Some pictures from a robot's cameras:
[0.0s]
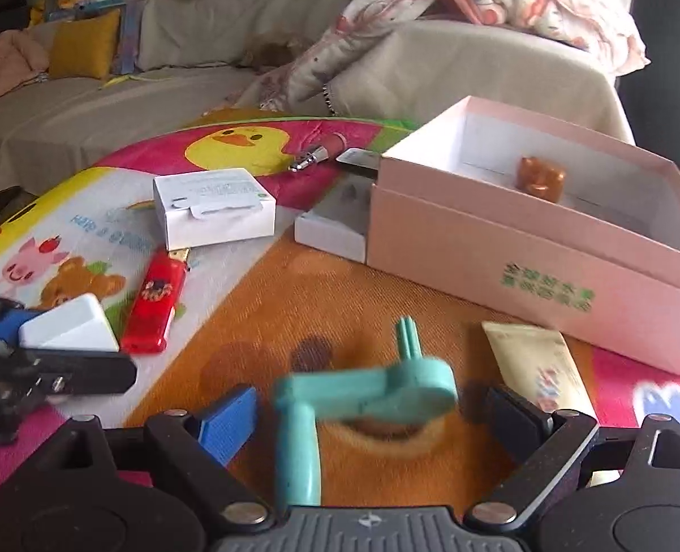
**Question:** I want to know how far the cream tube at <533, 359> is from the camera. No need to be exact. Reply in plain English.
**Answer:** Depth: 17 centimeters.

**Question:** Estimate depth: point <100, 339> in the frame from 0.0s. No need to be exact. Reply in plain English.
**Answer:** 16 centimeters.

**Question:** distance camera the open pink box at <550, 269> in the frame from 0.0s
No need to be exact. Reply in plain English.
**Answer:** It's roughly 19 centimeters from the lens.

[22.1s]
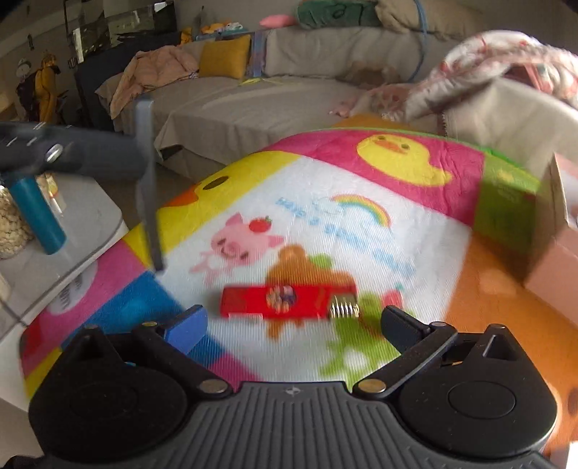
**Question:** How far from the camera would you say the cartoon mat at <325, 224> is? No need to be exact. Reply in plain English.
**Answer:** Approximately 21 centimeters.

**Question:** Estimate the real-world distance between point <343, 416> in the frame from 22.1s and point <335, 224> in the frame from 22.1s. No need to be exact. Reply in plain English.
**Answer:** Around 18 centimeters, point to point.

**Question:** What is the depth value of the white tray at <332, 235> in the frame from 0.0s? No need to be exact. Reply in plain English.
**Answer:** Maybe 25 centimeters.

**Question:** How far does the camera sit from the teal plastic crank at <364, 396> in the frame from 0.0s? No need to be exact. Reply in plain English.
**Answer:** The camera is 15 centimeters from the teal plastic crank at <364, 396> in the frame from 0.0s.

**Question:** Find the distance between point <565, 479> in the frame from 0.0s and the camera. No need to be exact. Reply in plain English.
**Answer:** 6 centimeters or so.

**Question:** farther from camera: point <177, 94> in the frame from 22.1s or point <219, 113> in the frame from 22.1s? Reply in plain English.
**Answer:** Probably point <177, 94> in the frame from 22.1s.

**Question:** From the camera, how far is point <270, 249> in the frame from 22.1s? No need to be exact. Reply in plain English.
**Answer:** Approximately 20 centimeters.

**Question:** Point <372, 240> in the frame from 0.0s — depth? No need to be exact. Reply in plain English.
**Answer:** Approximately 23 centimeters.

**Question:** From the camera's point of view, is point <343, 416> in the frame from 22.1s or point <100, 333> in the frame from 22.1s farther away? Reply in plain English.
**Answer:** I'd go with point <100, 333> in the frame from 22.1s.

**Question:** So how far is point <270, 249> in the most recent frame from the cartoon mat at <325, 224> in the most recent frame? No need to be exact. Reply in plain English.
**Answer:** The distance is about 5 centimeters.

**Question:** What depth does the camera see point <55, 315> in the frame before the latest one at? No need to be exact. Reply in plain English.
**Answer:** Roughly 15 centimeters.

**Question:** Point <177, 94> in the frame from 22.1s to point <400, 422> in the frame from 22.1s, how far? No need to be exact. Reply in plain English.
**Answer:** Somewhere around 147 centimeters.

